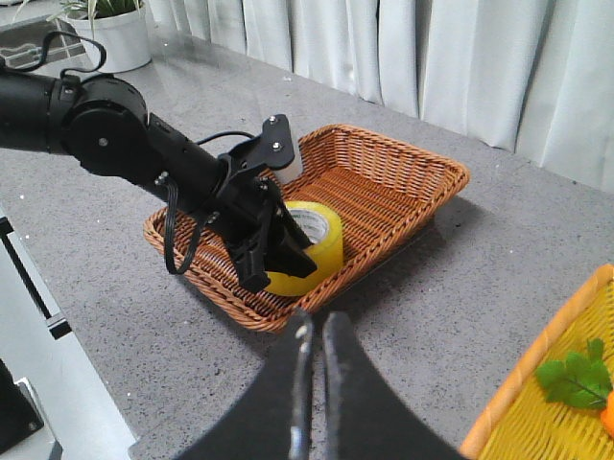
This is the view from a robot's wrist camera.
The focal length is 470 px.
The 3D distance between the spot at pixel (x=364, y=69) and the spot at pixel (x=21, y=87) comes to 65 centimetres.
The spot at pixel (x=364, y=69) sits 86 centimetres from the camera.
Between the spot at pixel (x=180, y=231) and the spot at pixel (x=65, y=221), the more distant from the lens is the spot at pixel (x=65, y=221).
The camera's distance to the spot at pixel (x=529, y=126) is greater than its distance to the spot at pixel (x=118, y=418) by 24 centimetres.
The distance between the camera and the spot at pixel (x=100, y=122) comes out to 32 centimetres.
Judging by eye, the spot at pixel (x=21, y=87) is 31 centimetres from the camera.
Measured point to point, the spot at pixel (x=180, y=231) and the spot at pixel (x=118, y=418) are 21 centimetres apart.
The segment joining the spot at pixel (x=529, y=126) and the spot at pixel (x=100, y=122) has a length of 59 centimetres.
